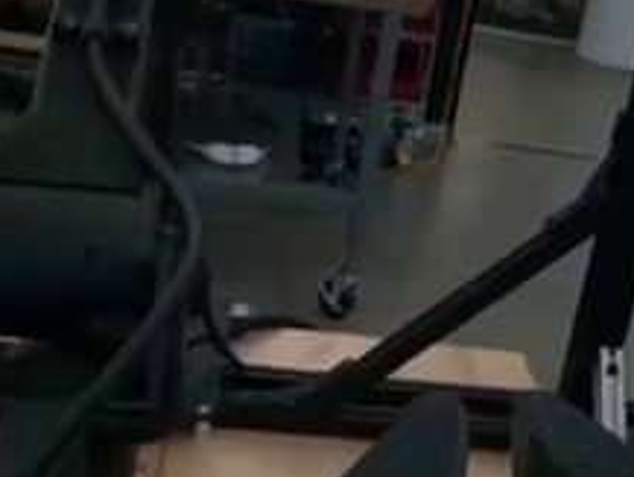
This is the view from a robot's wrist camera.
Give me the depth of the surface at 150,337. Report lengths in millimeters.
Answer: 330 mm
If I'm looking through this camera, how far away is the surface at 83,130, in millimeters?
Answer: 369 mm
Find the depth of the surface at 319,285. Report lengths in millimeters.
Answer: 3233 mm
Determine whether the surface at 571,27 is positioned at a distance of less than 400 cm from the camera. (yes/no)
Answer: no
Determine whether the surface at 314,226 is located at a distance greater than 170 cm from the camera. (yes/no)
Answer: yes
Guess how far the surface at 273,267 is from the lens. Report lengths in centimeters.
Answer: 332.5 cm
